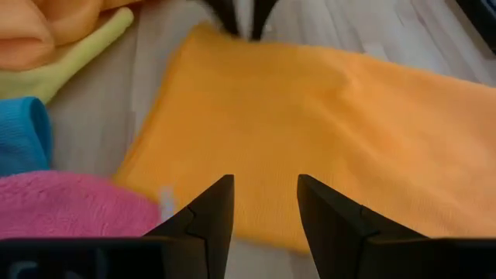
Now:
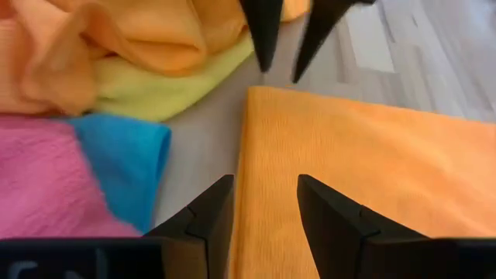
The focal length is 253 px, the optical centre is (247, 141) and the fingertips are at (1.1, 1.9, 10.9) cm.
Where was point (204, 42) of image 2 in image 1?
[50, 33]
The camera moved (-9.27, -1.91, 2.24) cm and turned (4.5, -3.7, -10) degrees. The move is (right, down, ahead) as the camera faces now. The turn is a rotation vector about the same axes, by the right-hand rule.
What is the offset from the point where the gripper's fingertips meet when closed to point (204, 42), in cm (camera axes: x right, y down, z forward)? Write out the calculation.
Same point in image 1: (50, 33)
Lens distortion: small
Corrected for the turn = (50, 33) rotated by (-4.5, 3.7, 10) degrees = (99, 31)
Shift in x = 99 - 204 = -105 px
Pixels from centre = 99 - 247 = -148 px
Depth = (focal length · move right - pixels from centre · move ahead) / shift = (253 · (-9.27) - (-148) · 2.24) / (-105) = (-2345.31 - (-331.52)) / (-105) = -2013.79 / (-105) = 19.2 cm
Right of the camera = (x - centre x) · depth / focal length = (204 - 247) · 19.2 / 253 = -3.3 cm
Down from the camera = (y - centre y) · depth / focal length = (42 - 141) · 19.2 / 253 = -7.5 cm
From the fingertips = (right, down, depth) - fingertips = (-3.3, -7.5, 19.2) - (1.1, 1.9, 10.9) = (-4.4, -9.4, 8.3) cm
If I closed now, would that point be between the fingertips? no
